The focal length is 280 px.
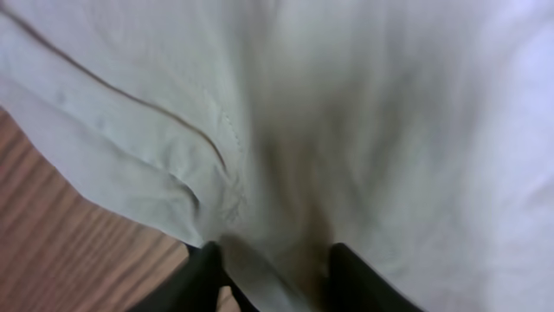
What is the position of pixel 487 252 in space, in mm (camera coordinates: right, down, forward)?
(121, 56, 158)

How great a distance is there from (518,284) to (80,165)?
0.849ft

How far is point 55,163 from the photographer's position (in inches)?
6.21

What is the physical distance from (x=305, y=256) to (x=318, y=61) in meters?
0.106

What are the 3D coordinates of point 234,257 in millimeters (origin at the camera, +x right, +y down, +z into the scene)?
(-23, 57, 157)

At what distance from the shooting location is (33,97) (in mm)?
160

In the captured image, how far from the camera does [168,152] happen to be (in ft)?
0.517

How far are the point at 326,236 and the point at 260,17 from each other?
124 millimetres

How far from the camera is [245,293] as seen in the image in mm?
157

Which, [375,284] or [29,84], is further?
[29,84]

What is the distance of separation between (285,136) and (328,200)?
0.141 feet

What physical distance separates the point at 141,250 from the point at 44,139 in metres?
0.085

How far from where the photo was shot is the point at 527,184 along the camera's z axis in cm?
15.3

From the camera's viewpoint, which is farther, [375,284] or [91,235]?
[91,235]

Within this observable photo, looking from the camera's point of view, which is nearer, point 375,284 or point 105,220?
point 375,284

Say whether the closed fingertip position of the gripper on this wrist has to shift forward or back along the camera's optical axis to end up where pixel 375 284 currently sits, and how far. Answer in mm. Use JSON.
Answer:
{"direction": "back", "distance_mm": 31}

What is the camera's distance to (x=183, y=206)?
0.522 feet

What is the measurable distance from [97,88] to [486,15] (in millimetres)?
213

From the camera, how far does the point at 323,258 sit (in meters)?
0.156

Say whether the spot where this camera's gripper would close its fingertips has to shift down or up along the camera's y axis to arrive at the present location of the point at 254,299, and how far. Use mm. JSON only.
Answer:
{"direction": "down", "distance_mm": 46}

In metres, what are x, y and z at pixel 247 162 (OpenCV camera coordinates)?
(-0.015, 0.004, 0.155)

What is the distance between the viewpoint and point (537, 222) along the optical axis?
0.506 feet

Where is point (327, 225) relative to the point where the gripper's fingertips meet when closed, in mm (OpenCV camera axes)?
(30, 5, 63)

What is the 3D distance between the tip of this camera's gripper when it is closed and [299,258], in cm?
6.5

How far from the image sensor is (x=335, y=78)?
0.496 ft
